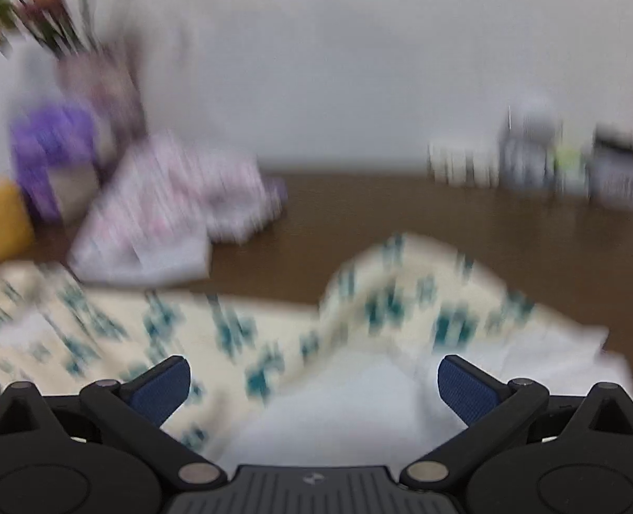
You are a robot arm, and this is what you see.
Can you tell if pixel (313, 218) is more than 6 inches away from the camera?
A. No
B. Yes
B

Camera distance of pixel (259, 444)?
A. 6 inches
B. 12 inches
A

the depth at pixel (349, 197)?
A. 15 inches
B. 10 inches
A

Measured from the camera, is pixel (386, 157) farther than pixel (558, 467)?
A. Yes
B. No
A

